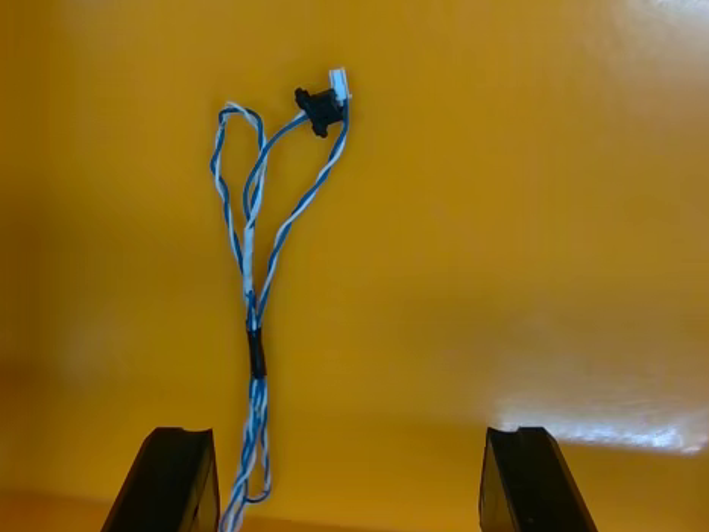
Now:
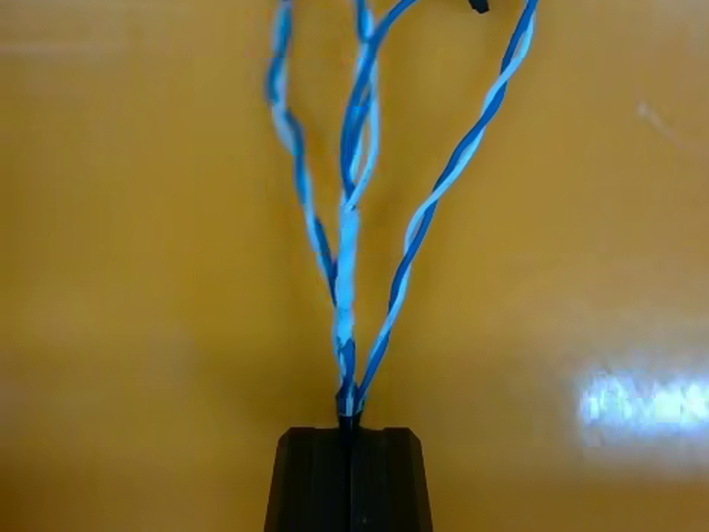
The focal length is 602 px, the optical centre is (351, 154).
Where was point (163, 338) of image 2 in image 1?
[160, 302]
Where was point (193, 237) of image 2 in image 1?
[189, 247]
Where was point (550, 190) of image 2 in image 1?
[389, 248]
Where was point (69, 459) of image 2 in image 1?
[87, 371]
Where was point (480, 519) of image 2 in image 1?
[332, 439]
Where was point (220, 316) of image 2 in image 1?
[197, 294]
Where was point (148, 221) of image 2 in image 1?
[165, 234]
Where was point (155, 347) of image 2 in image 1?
[155, 307]
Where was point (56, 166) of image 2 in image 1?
[119, 197]
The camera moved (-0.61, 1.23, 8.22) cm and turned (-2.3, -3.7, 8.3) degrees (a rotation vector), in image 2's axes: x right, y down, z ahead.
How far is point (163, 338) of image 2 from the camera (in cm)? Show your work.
Same point in image 1: (160, 302)
Lens distortion: small
Corrected for the turn = (160, 302) rotated by (2.3, 3.7, -8.3) degrees = (224, 297)
Shift in x = 224 - 163 = 61 px
Pixels from centre = 224 - 351 = -127 px
Depth = (focal length * move right - pixels from centre * move ahead) / shift = (602 * (-0.61) - (-127) * 8.22) / 61 = (-367.22 - (-1043.94)) / 61 = 676.72 / 61 = 11.1 cm
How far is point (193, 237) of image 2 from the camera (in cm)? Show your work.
Same point in image 1: (189, 247)
Lens distortion: small
Corrected for the turn = (189, 247) rotated by (2.3, 3.7, -8.3) degrees = (244, 240)
Shift in x = 244 - 193 = 51 px
Pixels from centre = 244 - 351 = -107 px
Depth = (focal length * move right - pixels from centre * move ahead) / shift = (602 * (-0.61) - (-107) * 8.22) / 51 = (-367.22 - (-879.54)) / 51 = 512.32 / 51 = 10.0 cm
